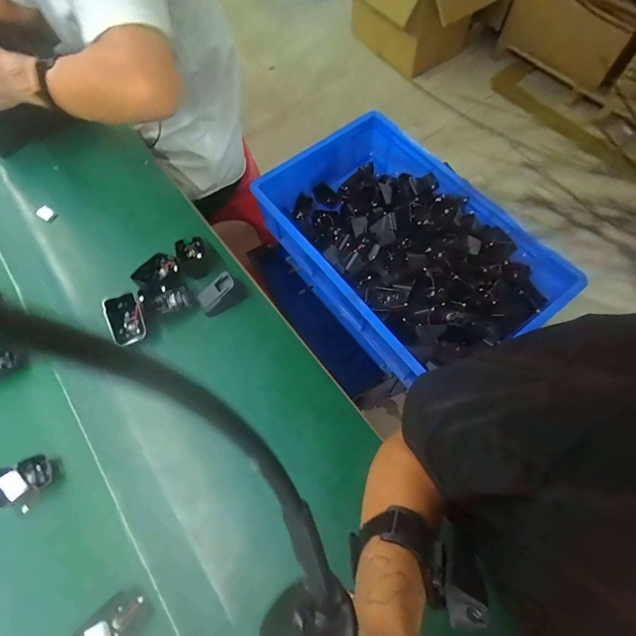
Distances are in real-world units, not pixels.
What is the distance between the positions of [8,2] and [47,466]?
36.06 inches

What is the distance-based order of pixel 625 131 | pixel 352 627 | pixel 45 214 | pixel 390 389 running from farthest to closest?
1. pixel 625 131
2. pixel 390 389
3. pixel 45 214
4. pixel 352 627

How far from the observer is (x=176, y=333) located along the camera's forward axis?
517 mm

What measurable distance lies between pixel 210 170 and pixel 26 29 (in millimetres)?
459

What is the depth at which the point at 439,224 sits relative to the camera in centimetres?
74.0

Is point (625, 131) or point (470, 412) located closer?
point (470, 412)

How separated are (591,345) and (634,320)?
0.096ft

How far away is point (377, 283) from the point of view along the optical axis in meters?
0.70

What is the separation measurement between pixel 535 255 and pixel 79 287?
926 millimetres

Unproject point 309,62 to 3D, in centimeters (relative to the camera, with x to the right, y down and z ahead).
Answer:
(-4.1, -121.7, 167.7)

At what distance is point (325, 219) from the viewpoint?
84.6cm

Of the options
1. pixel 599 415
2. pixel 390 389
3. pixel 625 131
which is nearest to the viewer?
pixel 599 415

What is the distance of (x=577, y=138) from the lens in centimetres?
163.6

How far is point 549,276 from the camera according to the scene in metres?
0.72

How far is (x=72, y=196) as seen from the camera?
0.66m

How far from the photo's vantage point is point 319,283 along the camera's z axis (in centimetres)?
84.2

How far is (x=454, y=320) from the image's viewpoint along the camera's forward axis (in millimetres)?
697

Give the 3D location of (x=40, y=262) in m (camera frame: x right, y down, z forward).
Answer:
(-0.527, -0.105, 0.668)

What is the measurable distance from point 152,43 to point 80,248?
41.4 cm

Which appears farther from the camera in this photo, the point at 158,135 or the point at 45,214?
the point at 158,135

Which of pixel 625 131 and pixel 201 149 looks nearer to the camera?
pixel 201 149

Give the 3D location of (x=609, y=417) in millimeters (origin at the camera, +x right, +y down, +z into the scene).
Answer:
(221, 75, 267)

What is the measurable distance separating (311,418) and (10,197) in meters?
0.68
